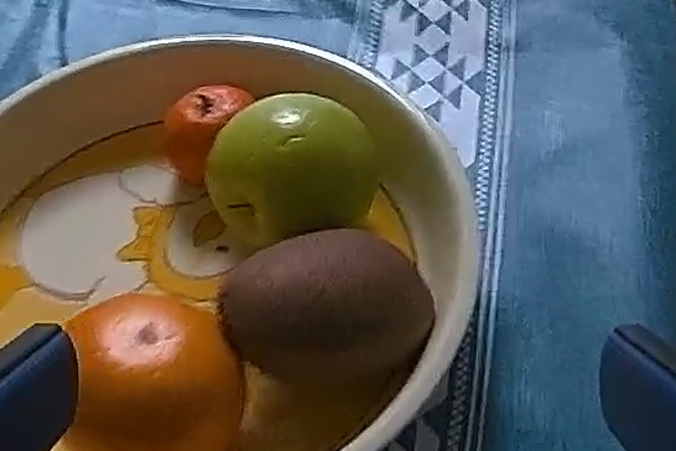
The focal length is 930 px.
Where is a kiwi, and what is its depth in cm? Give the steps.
Position in the image: (327, 306)
Opposite edges: (218, 296), (434, 323)
Size in the image = √((434 - 218)² + (323 - 296)²) = 218 px
Physical size ≈ 6.4 cm
Depth = focal length · physical size / size in the image = 930 · 6.4 / 218 = 27.3 cm
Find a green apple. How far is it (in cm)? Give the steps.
Position in the image: (296, 157)
Opposite edges: (205, 186), (377, 148)
Size in the image = √((377 - 205)² + (186 - 148)²) = 176 px
Physical size ≈ 5.7 cm
Depth = focal length · physical size / size in the image = 930 · 5.7 / 176 = 30.1 cm
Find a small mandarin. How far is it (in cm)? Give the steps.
Position in the image: (203, 126)
Opposite edges: (170, 165), (223, 84)
Size in the image = √((223 - 170)² + (165 - 84)²) = 97 px
Physical size ≈ 3.5 cm
Depth = focal length · physical size / size in the image = 930 · 3.5 / 97 = 33.6 cm
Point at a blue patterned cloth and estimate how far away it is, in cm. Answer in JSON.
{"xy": [568, 151], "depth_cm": 34.0}
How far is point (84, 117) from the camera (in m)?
0.358
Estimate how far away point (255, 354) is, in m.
0.254
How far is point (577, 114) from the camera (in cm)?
35.3
